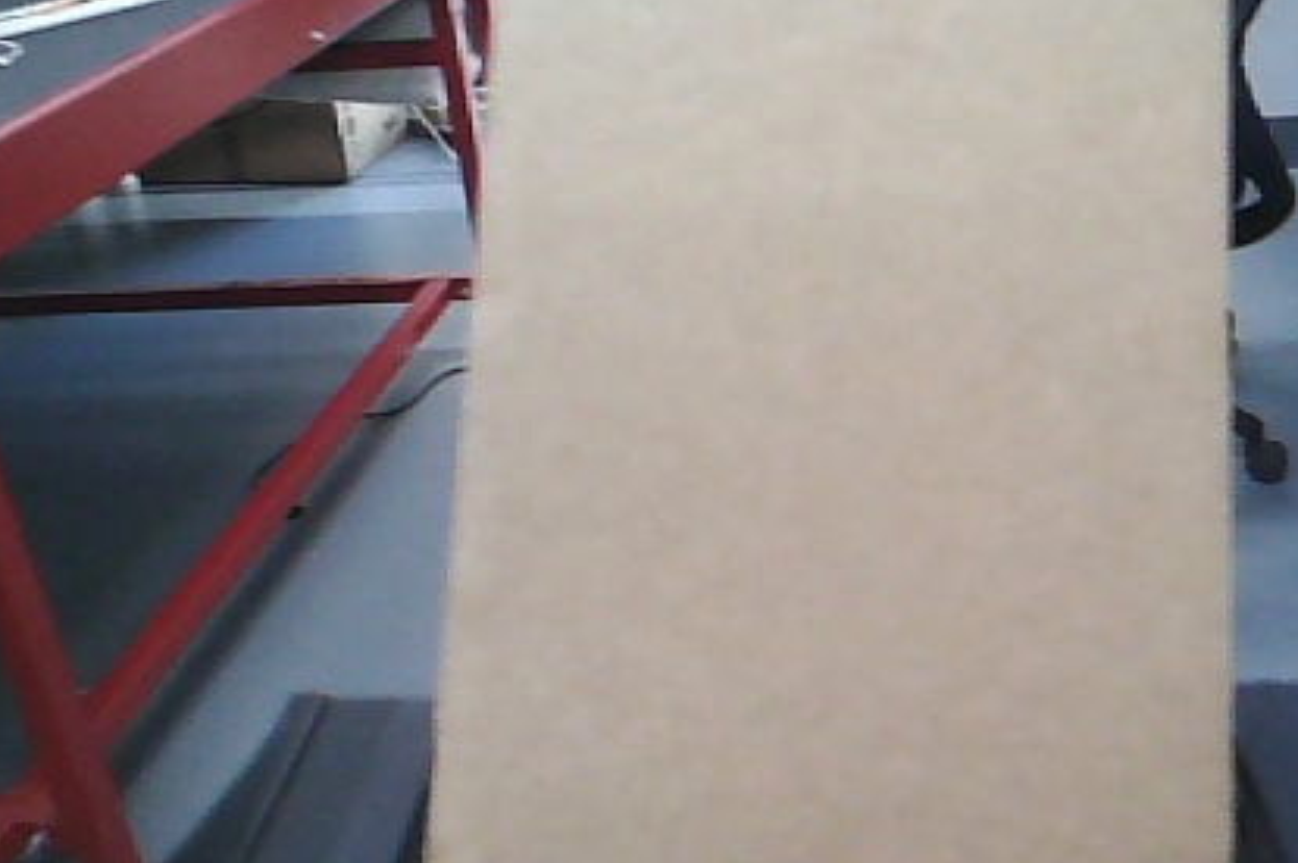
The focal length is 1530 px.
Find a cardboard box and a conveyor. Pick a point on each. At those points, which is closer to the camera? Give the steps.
Cardboard box: at (846, 389), depth ≈ 8.9 cm
Conveyor: at (98, 57), depth ≈ 161.6 cm
Compare the depths: 8.9 < 161.6
Closer: cardboard box
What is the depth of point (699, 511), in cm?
8.8
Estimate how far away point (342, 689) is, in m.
1.88
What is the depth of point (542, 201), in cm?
9.1
